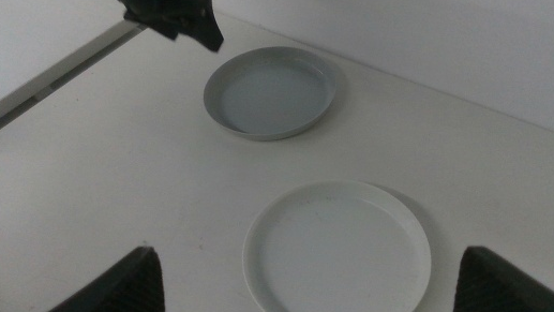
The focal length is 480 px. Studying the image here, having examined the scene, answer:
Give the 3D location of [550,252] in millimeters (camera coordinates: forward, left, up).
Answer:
(485, -274, -97)

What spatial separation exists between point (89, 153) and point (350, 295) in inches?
15.27

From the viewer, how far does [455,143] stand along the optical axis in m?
0.59

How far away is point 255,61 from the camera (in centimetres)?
71.9

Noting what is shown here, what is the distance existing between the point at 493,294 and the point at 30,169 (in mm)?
649

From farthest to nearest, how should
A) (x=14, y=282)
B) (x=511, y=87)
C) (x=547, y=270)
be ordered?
(x=511, y=87), (x=14, y=282), (x=547, y=270)

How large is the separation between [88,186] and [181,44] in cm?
29.1

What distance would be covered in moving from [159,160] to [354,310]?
0.31 m

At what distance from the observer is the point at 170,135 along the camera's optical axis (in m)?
0.65

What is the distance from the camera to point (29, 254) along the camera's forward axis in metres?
0.55

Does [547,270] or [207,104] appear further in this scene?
[207,104]

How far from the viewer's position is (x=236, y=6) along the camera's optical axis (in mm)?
807

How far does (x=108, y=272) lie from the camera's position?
0.10 metres

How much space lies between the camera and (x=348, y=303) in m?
0.47

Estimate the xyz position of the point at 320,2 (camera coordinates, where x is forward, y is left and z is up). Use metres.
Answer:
(0.685, -0.062, 0.217)

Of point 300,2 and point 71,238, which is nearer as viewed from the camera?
point 71,238

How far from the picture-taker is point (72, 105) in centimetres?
71.2

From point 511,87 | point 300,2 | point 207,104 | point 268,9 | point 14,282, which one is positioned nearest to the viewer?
point 14,282

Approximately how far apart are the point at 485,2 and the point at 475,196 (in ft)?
0.70

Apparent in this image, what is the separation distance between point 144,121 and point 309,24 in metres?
0.28

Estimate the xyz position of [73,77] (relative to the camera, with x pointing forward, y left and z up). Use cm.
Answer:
(80.4, 33.4, 12.8)

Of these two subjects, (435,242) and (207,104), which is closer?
(435,242)

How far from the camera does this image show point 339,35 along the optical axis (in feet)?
2.31
